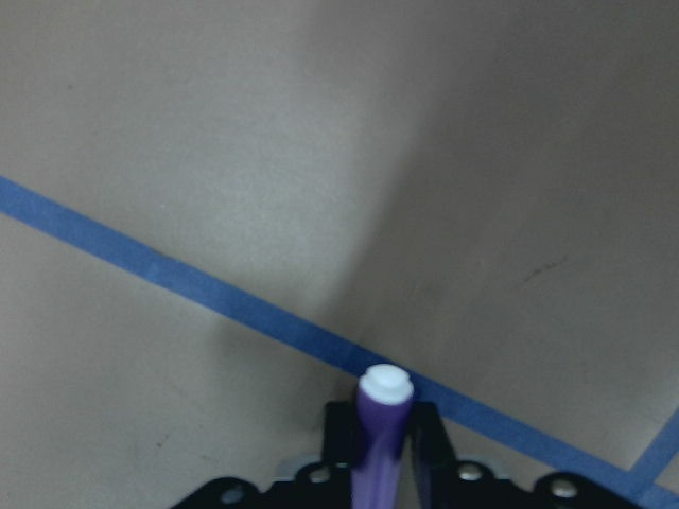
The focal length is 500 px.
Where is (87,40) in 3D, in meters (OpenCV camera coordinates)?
(-0.071, -0.058, 0.135)

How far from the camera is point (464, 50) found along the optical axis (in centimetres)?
13.6

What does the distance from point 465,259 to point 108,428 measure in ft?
0.454

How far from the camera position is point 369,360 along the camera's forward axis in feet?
0.545

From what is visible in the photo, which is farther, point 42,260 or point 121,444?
point 121,444

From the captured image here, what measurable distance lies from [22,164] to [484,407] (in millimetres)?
166

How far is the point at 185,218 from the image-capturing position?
0.152 m

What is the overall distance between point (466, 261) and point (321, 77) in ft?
0.229

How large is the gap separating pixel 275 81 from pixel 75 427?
0.141m

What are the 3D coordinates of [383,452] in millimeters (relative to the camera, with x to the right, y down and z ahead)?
(10, 58, 146)

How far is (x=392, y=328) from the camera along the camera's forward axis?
0.163 metres

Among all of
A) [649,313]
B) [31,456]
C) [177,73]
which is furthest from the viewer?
[31,456]

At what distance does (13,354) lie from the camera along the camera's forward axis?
0.551 ft

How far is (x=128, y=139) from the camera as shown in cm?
14.4

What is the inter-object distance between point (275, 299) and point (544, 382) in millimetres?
96

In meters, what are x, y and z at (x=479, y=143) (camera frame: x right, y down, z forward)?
(0.038, -0.032, 0.143)

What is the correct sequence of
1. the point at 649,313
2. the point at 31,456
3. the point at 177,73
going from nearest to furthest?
the point at 177,73 < the point at 649,313 < the point at 31,456

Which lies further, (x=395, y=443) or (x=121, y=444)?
(x=121, y=444)

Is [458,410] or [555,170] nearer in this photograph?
[555,170]

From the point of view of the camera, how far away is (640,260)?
15.5cm

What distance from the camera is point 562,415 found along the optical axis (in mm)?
173

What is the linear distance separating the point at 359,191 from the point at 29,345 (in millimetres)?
123

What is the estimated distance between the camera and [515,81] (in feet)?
0.453
